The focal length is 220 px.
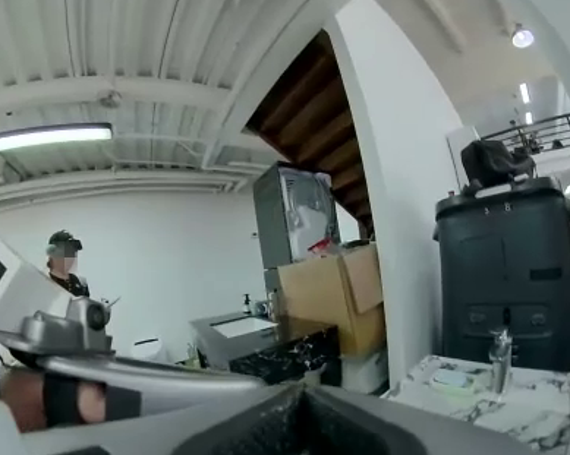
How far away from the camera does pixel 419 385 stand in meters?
0.406

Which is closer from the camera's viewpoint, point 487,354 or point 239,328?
point 487,354

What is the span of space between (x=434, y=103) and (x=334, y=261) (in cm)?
217.2

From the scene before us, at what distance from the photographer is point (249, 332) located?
947 mm

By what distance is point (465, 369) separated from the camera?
38.4 centimetres

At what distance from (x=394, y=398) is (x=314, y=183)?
1.732 m

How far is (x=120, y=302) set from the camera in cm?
231.6

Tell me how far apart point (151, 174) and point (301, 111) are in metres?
1.868

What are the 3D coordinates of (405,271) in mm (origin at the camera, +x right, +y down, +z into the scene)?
(535, 181, 882)

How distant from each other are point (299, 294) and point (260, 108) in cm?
202.4

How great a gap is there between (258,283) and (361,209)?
182.9 cm

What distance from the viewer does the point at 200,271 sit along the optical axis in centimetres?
292.2

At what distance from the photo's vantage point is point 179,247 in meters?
2.883

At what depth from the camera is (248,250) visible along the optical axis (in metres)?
3.339

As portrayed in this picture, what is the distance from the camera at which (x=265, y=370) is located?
661 millimetres

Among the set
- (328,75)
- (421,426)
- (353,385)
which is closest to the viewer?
(421,426)

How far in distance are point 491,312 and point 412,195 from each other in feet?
2.259

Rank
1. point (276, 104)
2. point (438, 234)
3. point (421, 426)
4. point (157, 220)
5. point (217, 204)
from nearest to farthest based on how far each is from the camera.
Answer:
point (421, 426)
point (438, 234)
point (276, 104)
point (157, 220)
point (217, 204)

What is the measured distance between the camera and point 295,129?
2.262 m

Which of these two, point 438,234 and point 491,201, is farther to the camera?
point 438,234

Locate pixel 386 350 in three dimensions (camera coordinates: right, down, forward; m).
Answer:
(0.653, 0.782, 1.182)

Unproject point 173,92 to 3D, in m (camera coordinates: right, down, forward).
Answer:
(-0.917, -1.136, 1.693)

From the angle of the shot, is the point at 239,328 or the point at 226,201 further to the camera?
the point at 226,201
